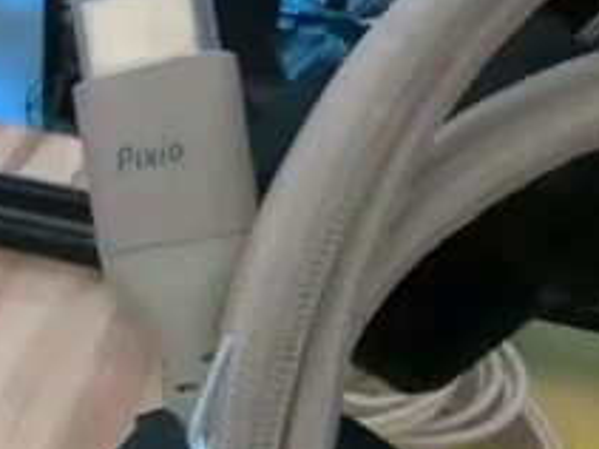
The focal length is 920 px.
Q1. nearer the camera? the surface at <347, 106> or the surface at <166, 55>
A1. The surface at <347, 106>.

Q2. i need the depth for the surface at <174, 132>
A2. 0.108m.

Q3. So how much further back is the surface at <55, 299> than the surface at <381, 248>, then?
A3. 0.539m.

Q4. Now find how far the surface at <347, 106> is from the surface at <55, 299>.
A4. 0.574m.

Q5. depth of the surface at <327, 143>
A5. 0.090m.

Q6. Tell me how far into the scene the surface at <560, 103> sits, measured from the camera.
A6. 0.106m.

